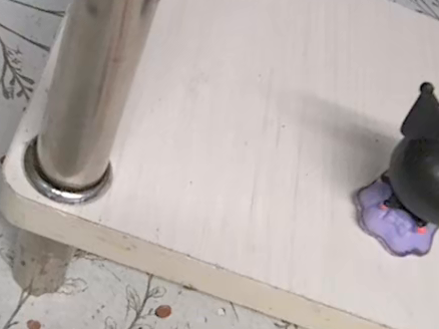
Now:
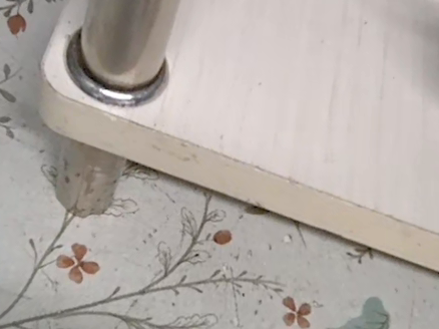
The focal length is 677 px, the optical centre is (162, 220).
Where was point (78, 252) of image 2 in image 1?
[33, 328]
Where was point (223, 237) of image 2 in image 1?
[163, 311]
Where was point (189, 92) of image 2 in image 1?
[130, 191]
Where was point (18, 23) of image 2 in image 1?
out of view
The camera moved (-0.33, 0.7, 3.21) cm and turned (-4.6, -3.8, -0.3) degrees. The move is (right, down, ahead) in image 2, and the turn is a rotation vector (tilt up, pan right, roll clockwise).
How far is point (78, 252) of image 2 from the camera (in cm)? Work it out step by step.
Same point in image 1: (33, 328)
Lens distortion: small, but non-square pixels can throw off triangulation
Estimated depth ≈ 24.1 cm
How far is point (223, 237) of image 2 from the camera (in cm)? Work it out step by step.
Same point in image 1: (163, 311)
Lens distortion: small, but non-square pixels can throw off triangulation
Estimated depth ≈ 26.0 cm
